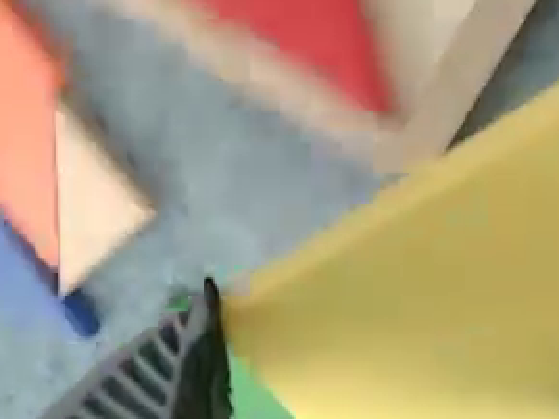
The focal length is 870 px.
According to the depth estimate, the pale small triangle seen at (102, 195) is 20.2 cm from the camera.
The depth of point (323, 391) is 12.6 cm.
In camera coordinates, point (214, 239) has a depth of 20.8 cm.
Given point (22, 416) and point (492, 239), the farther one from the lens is point (22, 416).
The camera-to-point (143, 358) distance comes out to 10.7 cm.
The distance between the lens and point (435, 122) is 17.2 cm.
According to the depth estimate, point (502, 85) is 17.4 cm from the camera.
